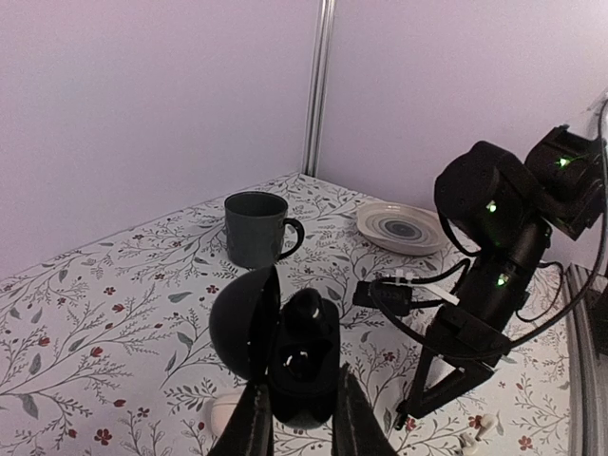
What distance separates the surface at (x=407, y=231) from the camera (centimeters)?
60.1 cm
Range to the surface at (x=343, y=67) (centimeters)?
76.2 cm
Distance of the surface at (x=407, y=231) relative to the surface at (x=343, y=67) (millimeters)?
454 mm
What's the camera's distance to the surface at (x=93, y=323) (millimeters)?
317 mm
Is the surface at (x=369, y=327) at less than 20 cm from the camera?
No
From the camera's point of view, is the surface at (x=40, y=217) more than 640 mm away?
No
